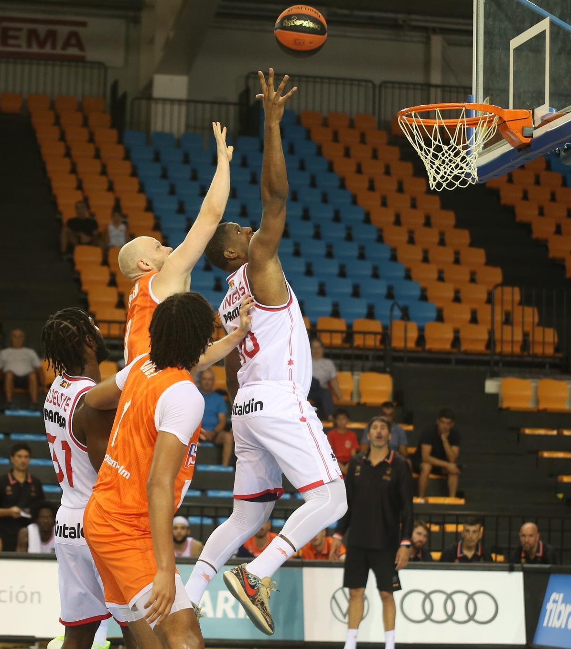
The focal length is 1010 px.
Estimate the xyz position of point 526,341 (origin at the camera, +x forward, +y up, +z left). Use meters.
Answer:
(16.53, -0.29, -3.94)

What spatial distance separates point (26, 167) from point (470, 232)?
8.88 meters

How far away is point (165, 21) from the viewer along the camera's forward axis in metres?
20.0

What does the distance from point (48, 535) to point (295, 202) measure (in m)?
10.5

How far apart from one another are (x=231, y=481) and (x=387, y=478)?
139 inches

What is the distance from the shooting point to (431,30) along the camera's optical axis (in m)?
24.4

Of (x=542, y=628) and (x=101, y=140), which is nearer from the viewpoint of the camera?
(x=542, y=628)

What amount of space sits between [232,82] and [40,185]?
6247mm

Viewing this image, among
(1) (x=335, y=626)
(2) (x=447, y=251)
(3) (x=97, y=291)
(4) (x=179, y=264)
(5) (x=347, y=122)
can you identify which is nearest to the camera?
(4) (x=179, y=264)

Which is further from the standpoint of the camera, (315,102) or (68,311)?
(315,102)

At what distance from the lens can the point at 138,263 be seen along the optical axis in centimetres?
540

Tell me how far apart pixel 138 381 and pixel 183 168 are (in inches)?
612

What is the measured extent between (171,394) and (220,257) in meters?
1.87

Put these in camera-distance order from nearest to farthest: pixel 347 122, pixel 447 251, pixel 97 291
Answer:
pixel 97 291, pixel 447 251, pixel 347 122

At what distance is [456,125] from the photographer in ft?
23.6

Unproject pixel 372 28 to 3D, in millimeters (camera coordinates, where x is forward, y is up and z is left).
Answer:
(24328, 7121, -2096)

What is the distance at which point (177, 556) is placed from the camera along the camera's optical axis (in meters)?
9.47

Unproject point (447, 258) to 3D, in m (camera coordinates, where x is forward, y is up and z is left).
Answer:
(18.67, 1.22, -3.00)

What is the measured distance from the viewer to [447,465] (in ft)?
42.5

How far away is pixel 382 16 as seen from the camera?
24.2 m

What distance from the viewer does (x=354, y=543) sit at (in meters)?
9.20

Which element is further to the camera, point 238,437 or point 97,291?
point 97,291

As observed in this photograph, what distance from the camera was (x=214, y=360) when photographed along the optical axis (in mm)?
5160
